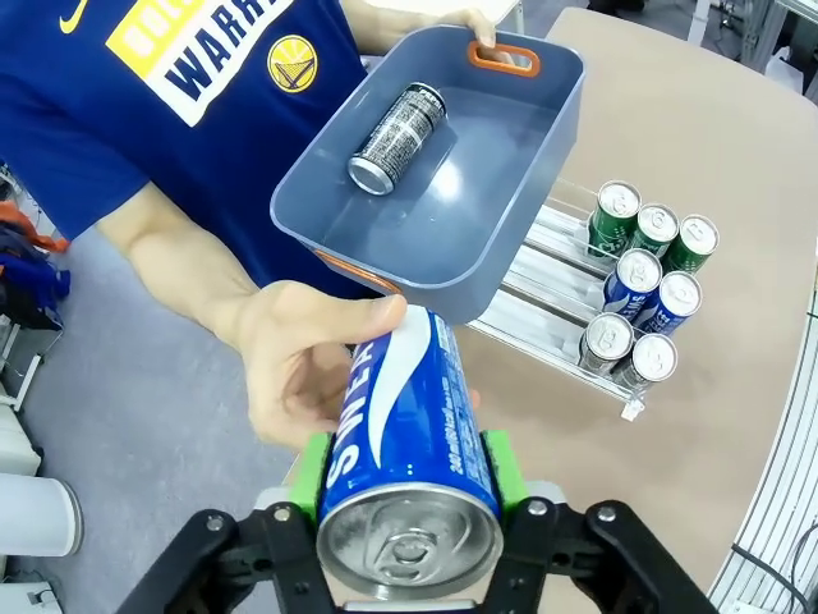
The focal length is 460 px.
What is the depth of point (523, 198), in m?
0.35
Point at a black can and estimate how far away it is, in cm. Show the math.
Location: (398, 137)
Edge pixels: (377, 124), (417, 152)
Span in the image = sqrt((417 - 377)^2 + (152 - 124)^2) = 49 px
Real span: about 4.8 cm
Distance from the camera = focal length * real span / span in the image = 460 * 4.8 / 49 = 45.1 cm
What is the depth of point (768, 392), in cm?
50.1
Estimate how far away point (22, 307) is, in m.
1.70
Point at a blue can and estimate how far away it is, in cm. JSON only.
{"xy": [403, 421], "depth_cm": 12.6}
